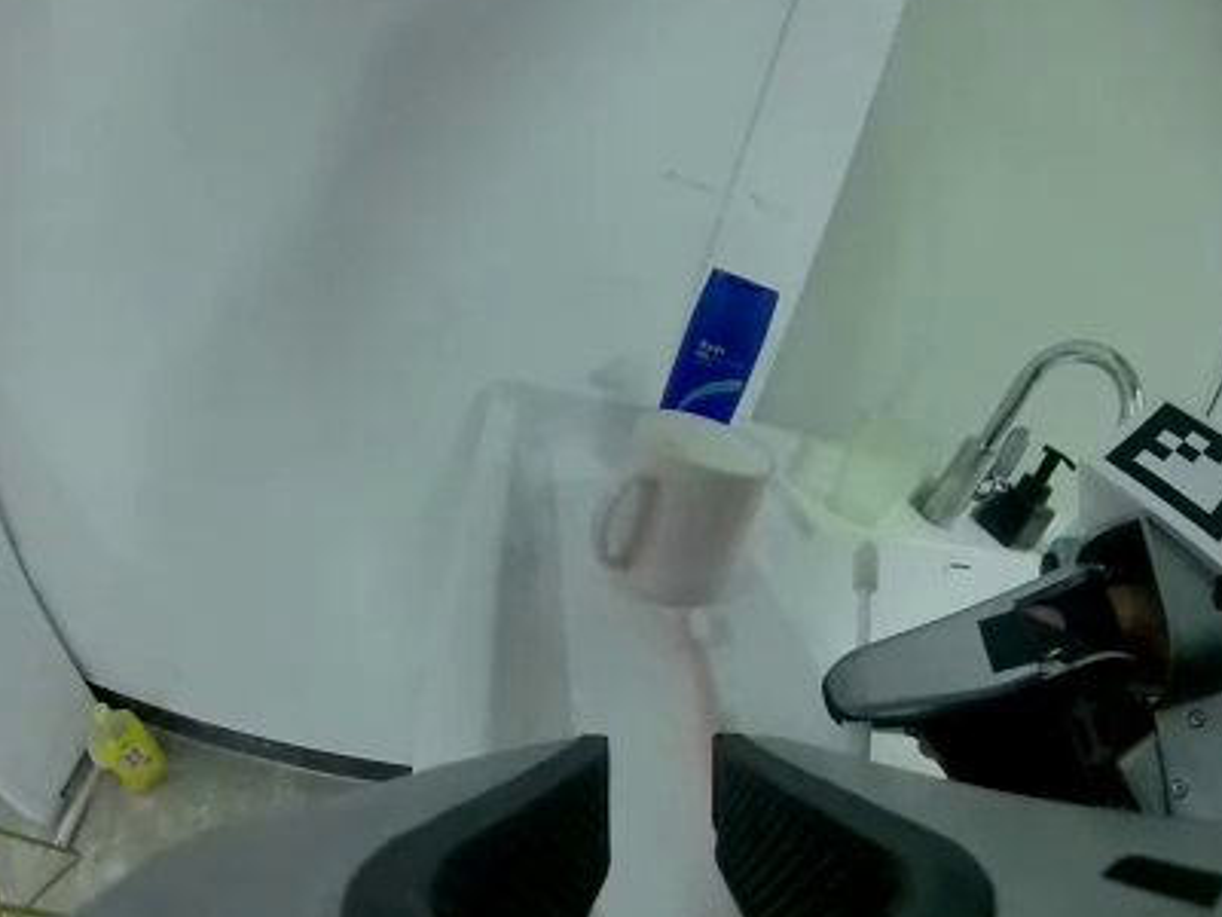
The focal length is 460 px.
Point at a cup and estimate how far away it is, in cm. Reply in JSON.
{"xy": [673, 524], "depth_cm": 23.7}
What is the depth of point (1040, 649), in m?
0.121
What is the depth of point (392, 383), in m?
0.373
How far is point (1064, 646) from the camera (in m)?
0.117
